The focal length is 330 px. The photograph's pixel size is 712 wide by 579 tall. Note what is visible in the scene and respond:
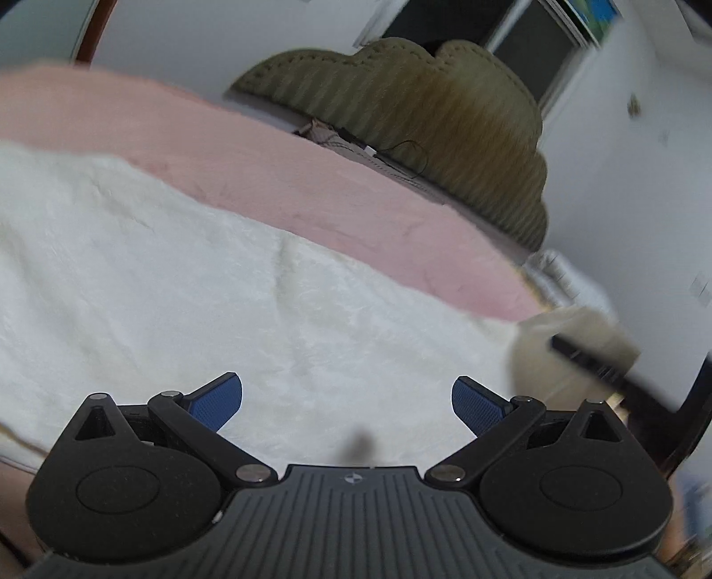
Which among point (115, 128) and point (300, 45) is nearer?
point (115, 128)

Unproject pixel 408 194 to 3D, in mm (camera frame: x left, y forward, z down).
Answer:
(-137, 764, -258)

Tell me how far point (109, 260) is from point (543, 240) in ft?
8.142

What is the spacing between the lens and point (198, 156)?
33.7 centimetres

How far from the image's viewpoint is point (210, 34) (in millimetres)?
975

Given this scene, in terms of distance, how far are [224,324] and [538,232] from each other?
2.349 metres

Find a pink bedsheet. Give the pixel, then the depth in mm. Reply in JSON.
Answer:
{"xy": [266, 178], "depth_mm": 386}

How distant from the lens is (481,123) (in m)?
1.462

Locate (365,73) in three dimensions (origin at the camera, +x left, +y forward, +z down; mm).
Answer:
(-59, 1214, -1003)

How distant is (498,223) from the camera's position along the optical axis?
74.46 inches

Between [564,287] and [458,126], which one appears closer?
[564,287]

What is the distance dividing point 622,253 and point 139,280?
2402mm

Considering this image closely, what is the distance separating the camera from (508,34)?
1218 mm

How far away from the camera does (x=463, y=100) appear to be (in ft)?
4.488

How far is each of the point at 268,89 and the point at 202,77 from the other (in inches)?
12.19

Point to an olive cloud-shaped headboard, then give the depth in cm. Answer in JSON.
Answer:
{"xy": [423, 111], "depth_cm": 137.5}

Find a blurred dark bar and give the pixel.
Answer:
(595, 361)

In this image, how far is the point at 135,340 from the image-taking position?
0.131 metres

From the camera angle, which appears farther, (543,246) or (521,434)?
(543,246)

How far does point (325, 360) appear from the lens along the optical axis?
196 millimetres
